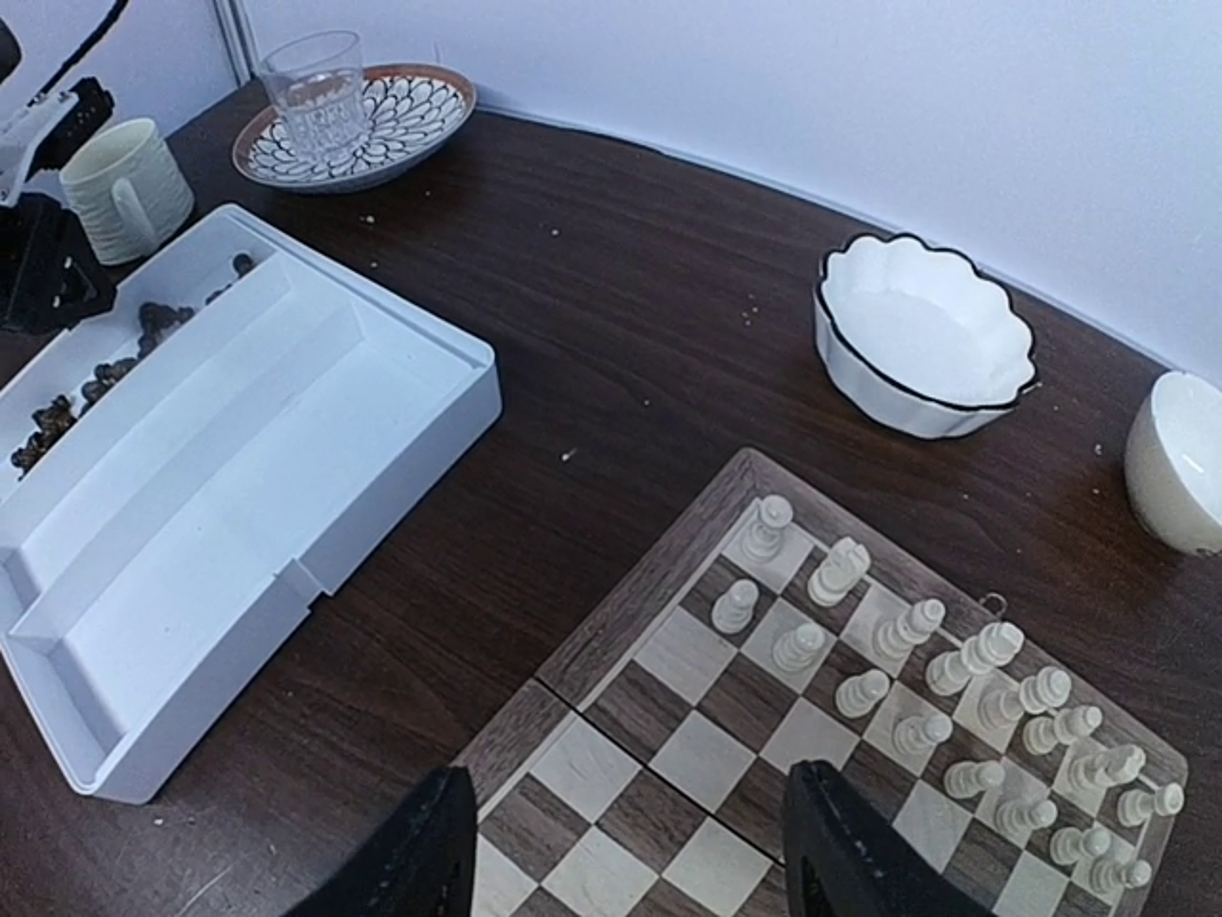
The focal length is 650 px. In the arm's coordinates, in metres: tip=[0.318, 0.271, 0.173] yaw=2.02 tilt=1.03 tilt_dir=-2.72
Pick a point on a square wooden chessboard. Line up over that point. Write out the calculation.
Square wooden chessboard: at (631, 772)
Where the gripper would land: (621, 829)
Error right in the image ≈ 0.004 m
Error up in the image ≈ 0.022 m
Image right, in the arm's axes = (cos(yaw), sin(yaw)) = (cos(2.02), sin(2.02)) = (-0.434, 0.901)
Image up, in the arm's axes = (-sin(yaw), cos(yaw)) = (-0.901, -0.434)
Move = error right · image right + error up · image up = 0.004 · (-0.434, 0.901) + 0.022 · (-0.901, -0.434) = (-0.022, -0.006) m
Goal = tip + move = (0.318, 0.271) + (-0.022, -0.006) = (0.296, 0.265) m
Distance to move = √((-0.022)² + (-0.006)²) = 0.023 m
Lined up before moving (within 0.02 m)? 0.023 ≥ 0.02, so no
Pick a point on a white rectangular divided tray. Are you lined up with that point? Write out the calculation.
White rectangular divided tray: at (243, 469)
Where the gripper would land: (621, 829)
Error right in the image ≈ -0.197 m
Error up in the image ≈ 0.162 m
Image right, in the arm's axes = (cos(yaw), sin(yaw)) = (cos(2.02), sin(2.02)) = (-0.434, 0.901)
Image up, in the arm's axes = (-sin(yaw), cos(yaw)) = (-0.901, -0.434)
Move = error right · image right + error up · image up = -0.197 · (-0.434, 0.901) + 0.162 · (-0.901, -0.434) = (-0.060, -0.248) m
Goal = tip + move = (0.318, 0.271) + (-0.060, -0.248) = (0.258, 0.023) m
Distance to move = √((-0.060)² + (-0.248)²) = 0.255 m
Lined up (within 0.02 m)? 0.255 ≥ 0.02, so no
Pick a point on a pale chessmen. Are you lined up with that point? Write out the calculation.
Pale chessmen: at (846, 564)
Where the gripper would land: (621, 829)
Error right in the image ≈ 0.085 m
Error up in the image ≈ 0.089 m
Image right, in the arm's axes = (cos(yaw), sin(yaw)) = (cos(2.02), sin(2.02)) = (-0.434, 0.901)
Image up, in the arm's axes = (-sin(yaw), cos(yaw)) = (-0.901, -0.434)
Move = error right · image right + error up · image up = 0.085 · (-0.434, 0.901) + 0.089 · (-0.901, -0.434) = (-0.117, 0.038) m
Goal = tip + move = (0.318, 0.271) + (-0.117, 0.038) = (0.201, 0.309) m
Distance to move = √((-0.117)² + 0.038²) = 0.123 m
Lined up (within 0.02 m)? 0.123 ≥ 0.02, so no
